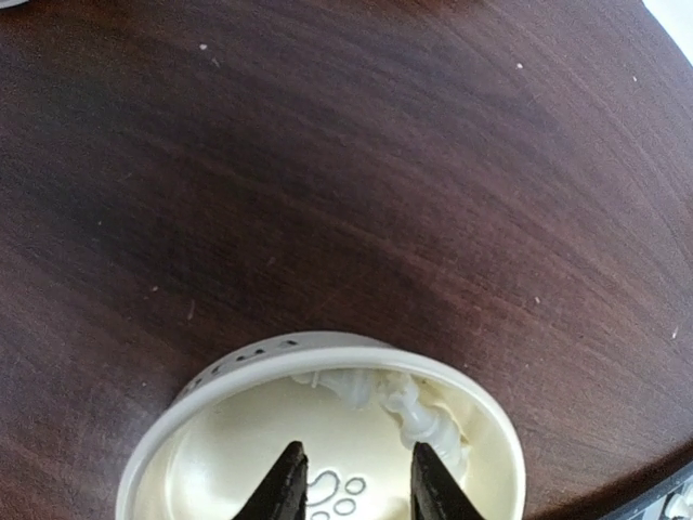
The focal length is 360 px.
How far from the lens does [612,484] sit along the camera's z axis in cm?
16.2

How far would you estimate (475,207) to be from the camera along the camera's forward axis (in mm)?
138

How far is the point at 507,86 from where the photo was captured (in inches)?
5.77

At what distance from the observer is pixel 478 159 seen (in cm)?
14.0

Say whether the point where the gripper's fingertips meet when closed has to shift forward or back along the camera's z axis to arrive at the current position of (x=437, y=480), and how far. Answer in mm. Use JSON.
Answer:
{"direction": "back", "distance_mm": 22}

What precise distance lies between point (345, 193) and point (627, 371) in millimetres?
184

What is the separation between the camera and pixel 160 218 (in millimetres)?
109

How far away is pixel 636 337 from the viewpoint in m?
0.17

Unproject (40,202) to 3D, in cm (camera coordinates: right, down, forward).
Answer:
(-11.4, -2.4, 9.6)

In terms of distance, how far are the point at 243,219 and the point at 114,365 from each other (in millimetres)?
68

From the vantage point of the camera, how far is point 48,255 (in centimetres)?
9.7

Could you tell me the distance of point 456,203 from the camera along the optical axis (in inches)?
5.35

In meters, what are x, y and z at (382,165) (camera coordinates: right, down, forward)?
(0.010, -0.038, 0.129)

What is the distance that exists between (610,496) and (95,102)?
33.6 centimetres

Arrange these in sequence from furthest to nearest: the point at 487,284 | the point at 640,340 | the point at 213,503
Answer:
the point at 640,340, the point at 487,284, the point at 213,503

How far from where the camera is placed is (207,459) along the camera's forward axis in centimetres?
9.7

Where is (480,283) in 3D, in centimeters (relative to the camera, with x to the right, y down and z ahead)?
(4.9, 0.5, 13.8)

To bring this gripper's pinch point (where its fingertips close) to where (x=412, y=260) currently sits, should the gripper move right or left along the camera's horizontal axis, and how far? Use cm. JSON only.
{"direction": "right", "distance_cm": 1.9}

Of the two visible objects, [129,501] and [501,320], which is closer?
[129,501]

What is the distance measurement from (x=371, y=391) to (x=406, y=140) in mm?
91

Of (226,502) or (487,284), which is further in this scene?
(487,284)

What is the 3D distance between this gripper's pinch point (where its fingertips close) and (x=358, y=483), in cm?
2.7

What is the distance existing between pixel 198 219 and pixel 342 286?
54mm

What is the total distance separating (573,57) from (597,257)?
0.12 meters

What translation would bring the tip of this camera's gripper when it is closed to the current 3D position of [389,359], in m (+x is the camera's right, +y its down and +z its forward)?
(0.007, -0.030, -0.003)

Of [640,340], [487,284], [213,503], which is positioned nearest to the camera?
[213,503]
